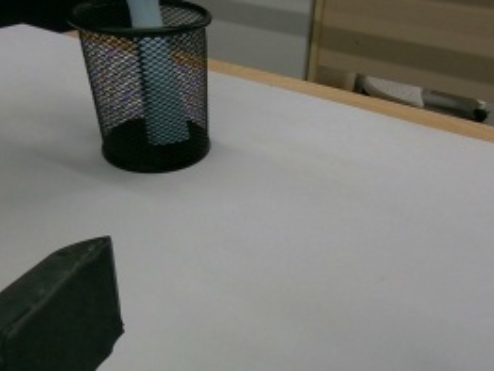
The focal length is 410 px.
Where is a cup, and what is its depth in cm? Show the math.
Location: (119, 93)
Opposite edges: (91, 86), (206, 86)
Span in pixels = 206 - 91 = 115 px
Real span ≈ 7.5 cm
Distance from the camera = focal length × real span / span in pixels = 410 × 7.5 / 115 = 26.7 cm
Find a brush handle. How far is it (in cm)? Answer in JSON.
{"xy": [164, 93], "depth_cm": 26.7}
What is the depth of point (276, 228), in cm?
25.4
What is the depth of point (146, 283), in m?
0.213
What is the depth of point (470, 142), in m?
0.365
